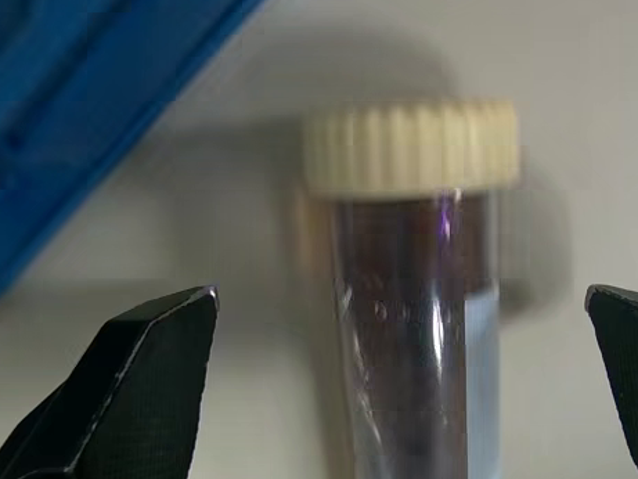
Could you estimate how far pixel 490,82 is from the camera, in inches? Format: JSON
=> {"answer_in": 4.1}
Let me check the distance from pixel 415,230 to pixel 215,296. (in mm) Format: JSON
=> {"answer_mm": 40}
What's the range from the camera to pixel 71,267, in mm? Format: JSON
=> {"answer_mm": 117}
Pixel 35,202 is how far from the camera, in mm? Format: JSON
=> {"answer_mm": 113}
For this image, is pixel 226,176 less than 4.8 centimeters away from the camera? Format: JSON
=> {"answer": false}
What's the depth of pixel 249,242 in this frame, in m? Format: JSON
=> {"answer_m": 0.114}
